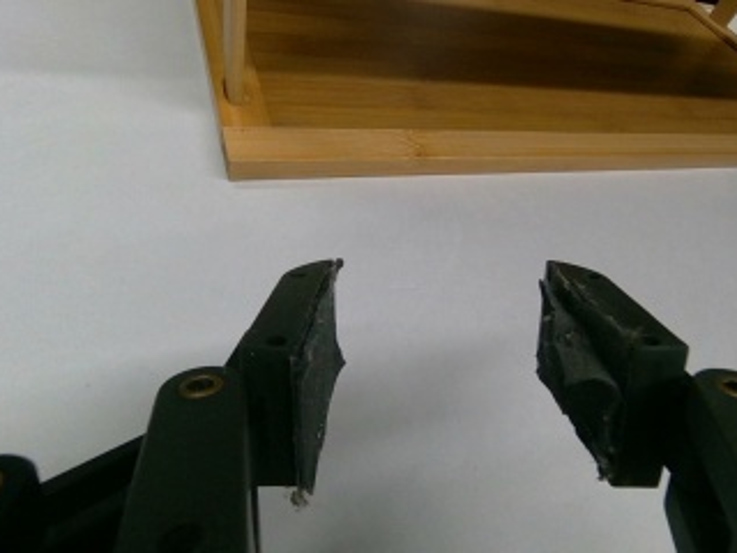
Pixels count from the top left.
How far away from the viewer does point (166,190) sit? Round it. 18 cm
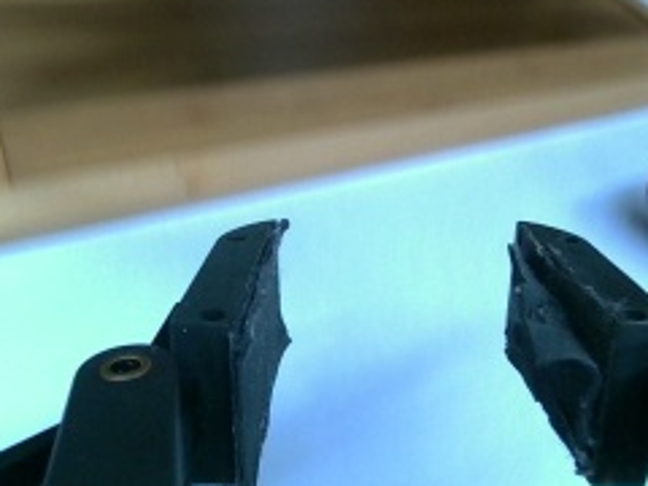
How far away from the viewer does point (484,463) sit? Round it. 18 cm
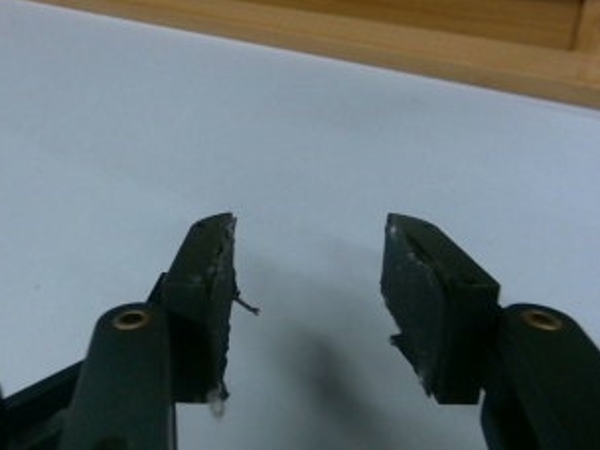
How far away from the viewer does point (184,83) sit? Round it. 21 cm
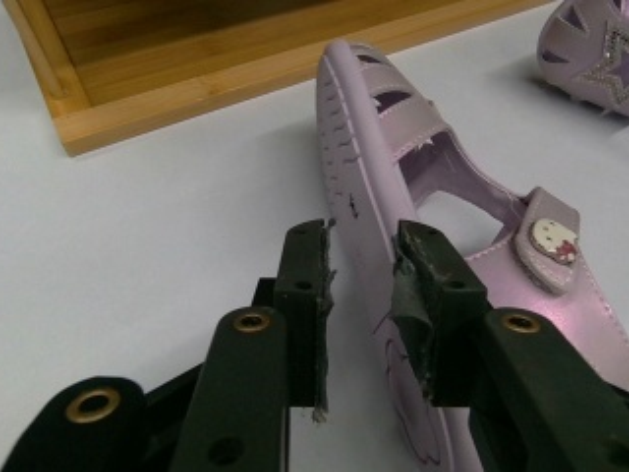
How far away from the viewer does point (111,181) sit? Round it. 21 cm
